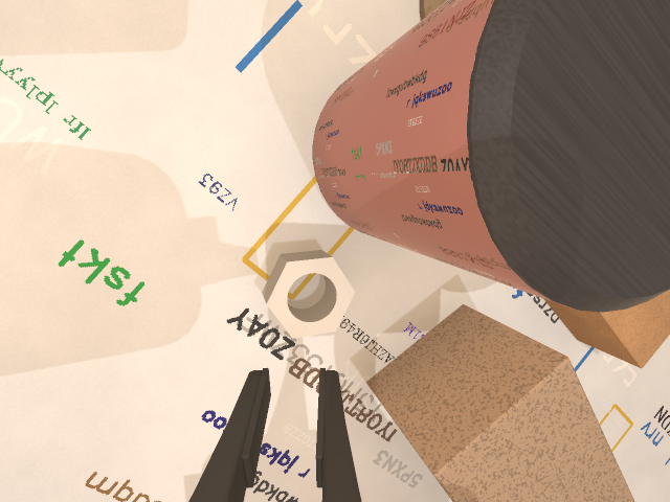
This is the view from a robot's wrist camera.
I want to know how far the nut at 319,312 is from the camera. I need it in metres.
0.160
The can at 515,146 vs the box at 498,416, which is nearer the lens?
can
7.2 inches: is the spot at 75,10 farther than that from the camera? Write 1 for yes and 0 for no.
0
